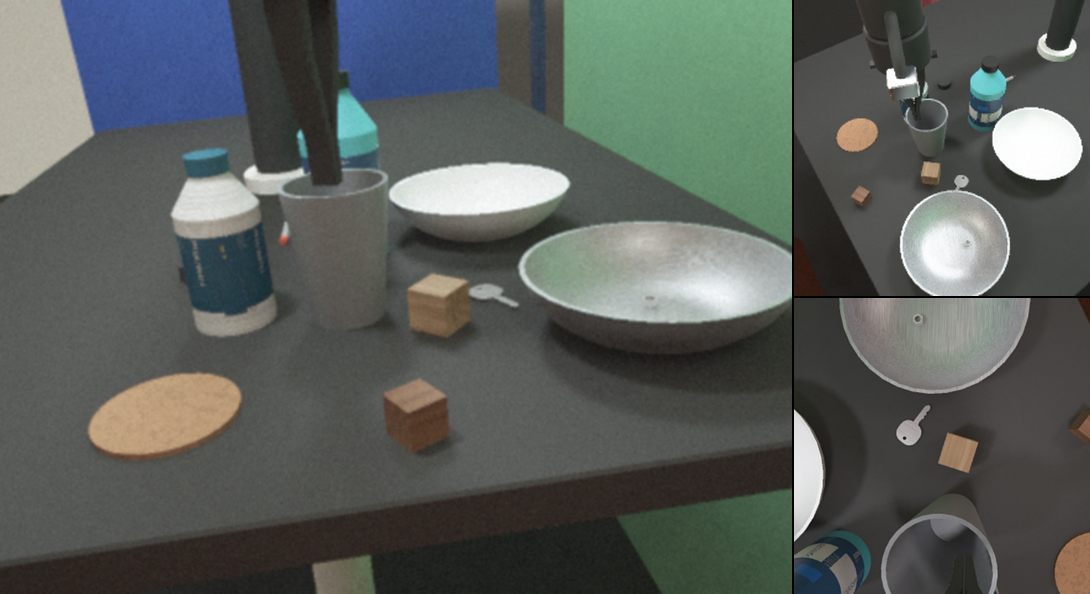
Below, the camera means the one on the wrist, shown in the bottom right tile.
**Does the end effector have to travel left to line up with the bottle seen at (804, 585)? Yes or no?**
Yes.

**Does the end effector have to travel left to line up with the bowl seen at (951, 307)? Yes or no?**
Yes.

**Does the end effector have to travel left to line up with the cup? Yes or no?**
Yes.

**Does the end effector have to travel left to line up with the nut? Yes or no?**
Yes.

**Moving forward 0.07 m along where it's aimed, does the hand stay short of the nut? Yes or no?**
Yes.

